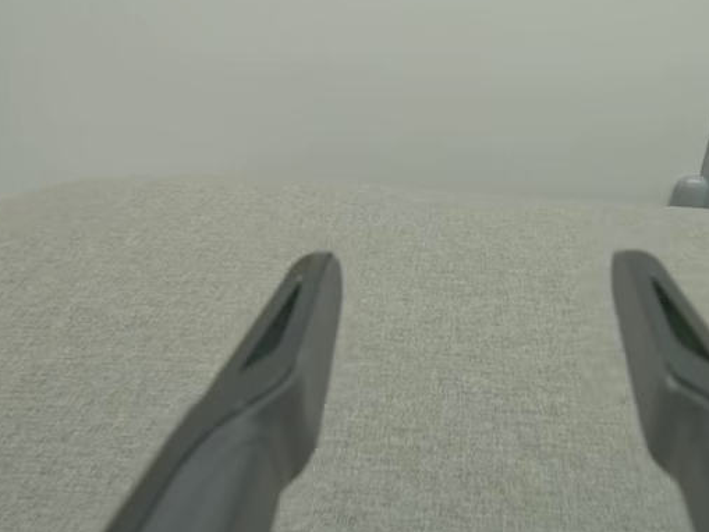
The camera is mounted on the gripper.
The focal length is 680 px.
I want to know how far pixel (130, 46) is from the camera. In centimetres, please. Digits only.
78.7
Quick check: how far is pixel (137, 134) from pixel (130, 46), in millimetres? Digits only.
104
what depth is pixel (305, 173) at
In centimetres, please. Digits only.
82.7
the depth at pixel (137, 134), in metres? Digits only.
0.845
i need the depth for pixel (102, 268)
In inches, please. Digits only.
14.4
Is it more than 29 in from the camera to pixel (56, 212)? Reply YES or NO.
NO
